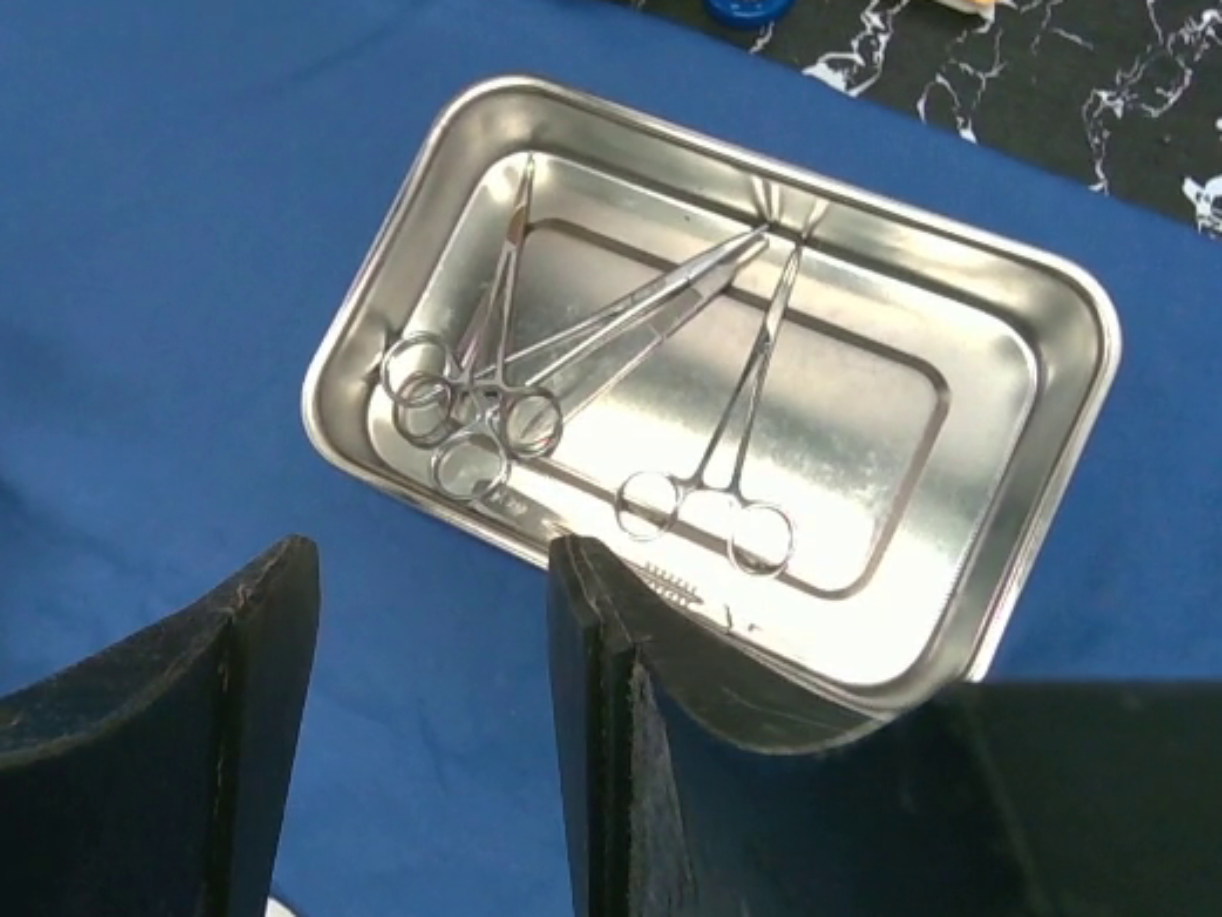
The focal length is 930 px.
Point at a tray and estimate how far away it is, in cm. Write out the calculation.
Pixel: (944, 362)
Edges: (381, 232), (1048, 522)
Span in pixels = sqrt((1048 - 381)^2 + (522 - 232)^2) = 727 px
Real span: about 23.7 cm
Depth = focal length * real span / span in pixels = 930 * 23.7 / 727 = 30.3 cm
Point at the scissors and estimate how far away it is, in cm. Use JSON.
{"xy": [643, 519], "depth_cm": 34.1}
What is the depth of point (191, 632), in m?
0.098
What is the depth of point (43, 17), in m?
0.438
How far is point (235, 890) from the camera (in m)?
0.099
